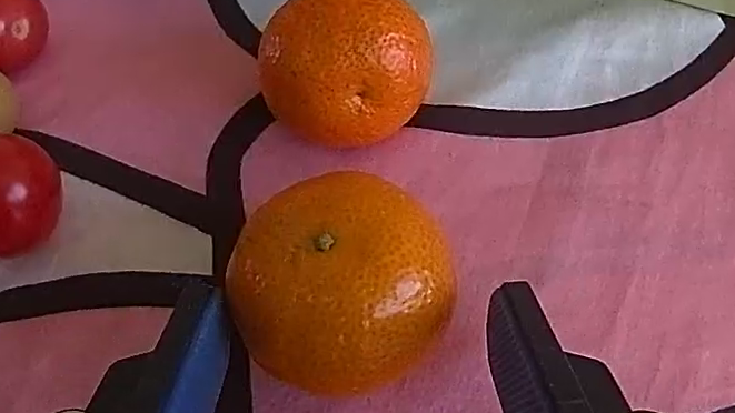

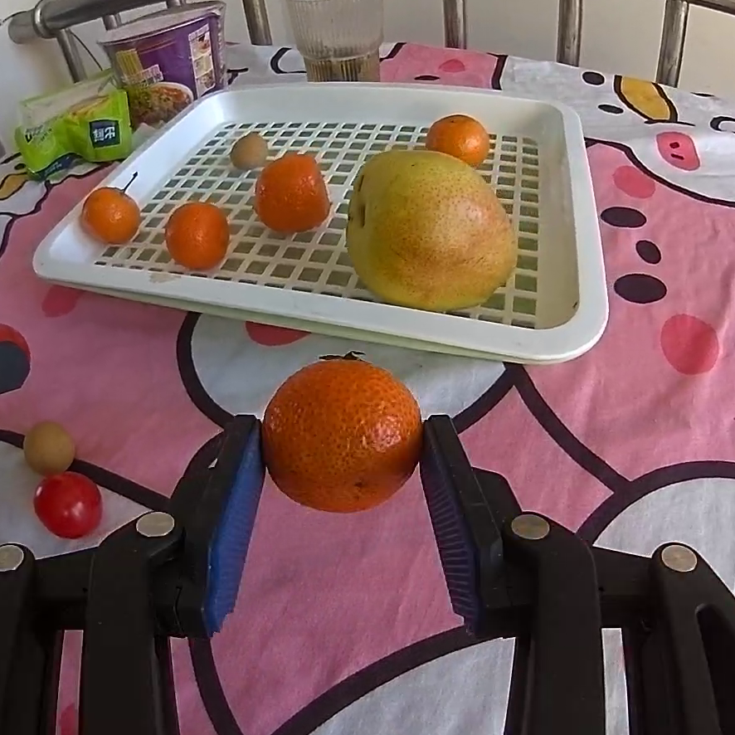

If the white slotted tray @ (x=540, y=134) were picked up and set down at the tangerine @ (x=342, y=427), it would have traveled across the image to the left.
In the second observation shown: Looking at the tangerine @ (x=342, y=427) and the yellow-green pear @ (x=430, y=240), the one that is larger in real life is the yellow-green pear.
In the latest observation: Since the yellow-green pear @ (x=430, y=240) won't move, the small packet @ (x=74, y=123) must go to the right in the image to meet it.
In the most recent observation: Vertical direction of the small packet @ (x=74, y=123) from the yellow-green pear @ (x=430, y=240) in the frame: up
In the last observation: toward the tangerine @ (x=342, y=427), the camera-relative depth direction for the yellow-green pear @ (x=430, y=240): closer
